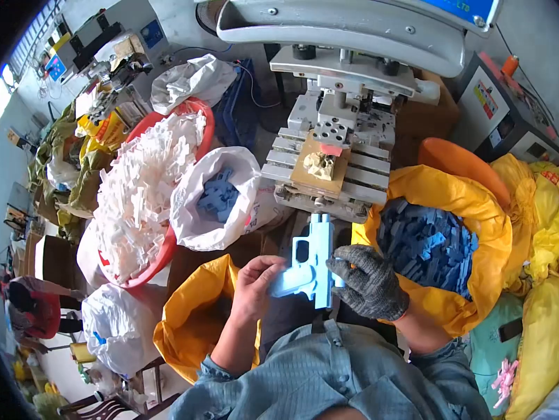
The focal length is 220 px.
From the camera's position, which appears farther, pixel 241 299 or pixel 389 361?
pixel 241 299

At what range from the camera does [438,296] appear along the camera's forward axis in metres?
0.400

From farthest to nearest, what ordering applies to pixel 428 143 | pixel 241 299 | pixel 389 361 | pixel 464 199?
pixel 428 143 → pixel 464 199 → pixel 241 299 → pixel 389 361

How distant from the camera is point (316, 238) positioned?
32.2 centimetres

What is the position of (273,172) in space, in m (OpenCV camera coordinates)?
(-0.011, -0.068, 0.397)

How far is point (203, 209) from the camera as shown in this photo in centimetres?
100.1

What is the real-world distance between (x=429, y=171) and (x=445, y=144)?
0.151m

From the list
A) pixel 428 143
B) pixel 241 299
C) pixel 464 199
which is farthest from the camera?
pixel 428 143

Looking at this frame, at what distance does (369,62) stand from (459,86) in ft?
4.069

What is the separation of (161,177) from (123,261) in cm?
38.5

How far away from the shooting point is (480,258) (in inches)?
15.11

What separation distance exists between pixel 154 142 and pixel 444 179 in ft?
3.675

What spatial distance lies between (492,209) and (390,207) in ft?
1.020

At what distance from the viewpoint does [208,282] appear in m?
0.679

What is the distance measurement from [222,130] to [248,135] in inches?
14.24

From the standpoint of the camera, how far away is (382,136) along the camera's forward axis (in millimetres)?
489

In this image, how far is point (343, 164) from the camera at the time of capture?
373 millimetres

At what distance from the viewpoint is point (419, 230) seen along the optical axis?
0.586 metres

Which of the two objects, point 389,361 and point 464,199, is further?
point 464,199

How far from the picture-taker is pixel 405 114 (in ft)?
3.376

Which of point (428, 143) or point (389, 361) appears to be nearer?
point (389, 361)

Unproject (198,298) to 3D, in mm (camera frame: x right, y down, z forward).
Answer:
(-283, 298, 657)

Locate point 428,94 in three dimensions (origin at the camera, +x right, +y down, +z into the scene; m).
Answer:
(0.797, -0.655, 0.851)
